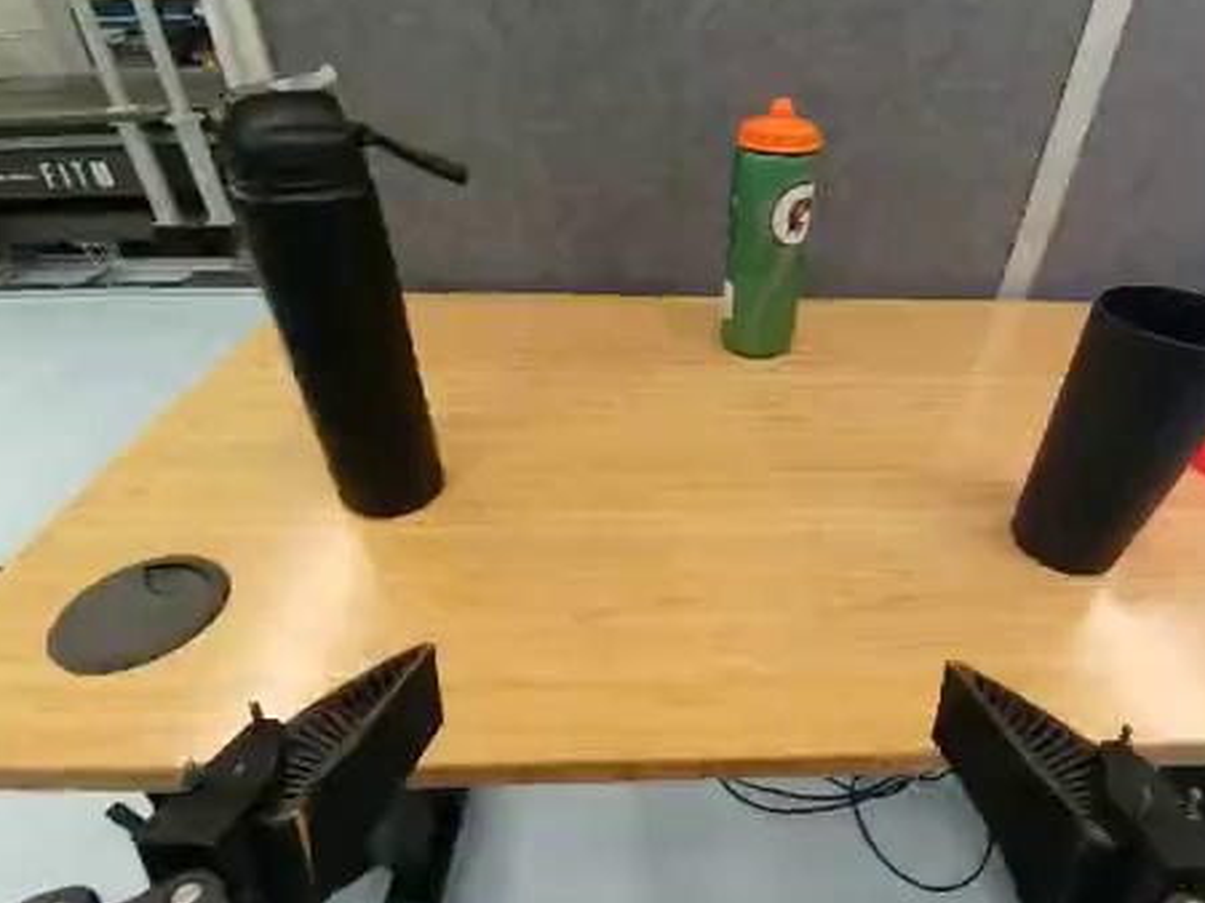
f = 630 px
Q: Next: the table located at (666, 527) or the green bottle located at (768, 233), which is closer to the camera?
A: the table
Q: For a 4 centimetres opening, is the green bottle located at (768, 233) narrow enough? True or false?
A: false
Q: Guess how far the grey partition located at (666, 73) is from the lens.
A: 64.9 centimetres
